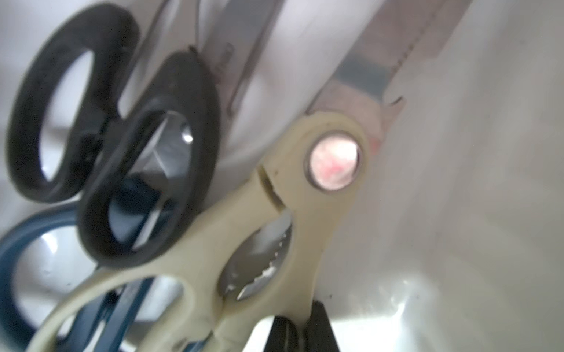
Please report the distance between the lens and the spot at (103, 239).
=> 6.8 cm
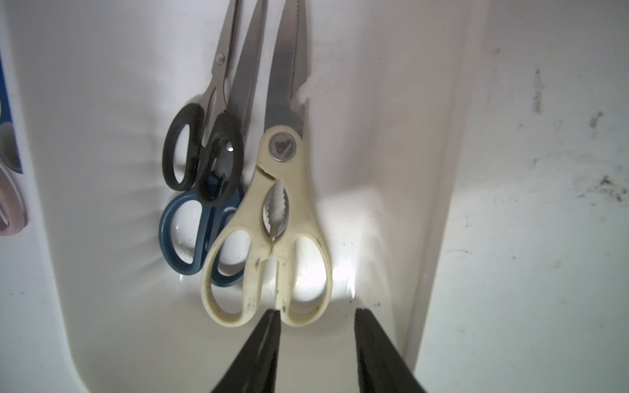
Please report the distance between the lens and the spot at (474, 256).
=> 14.1 cm
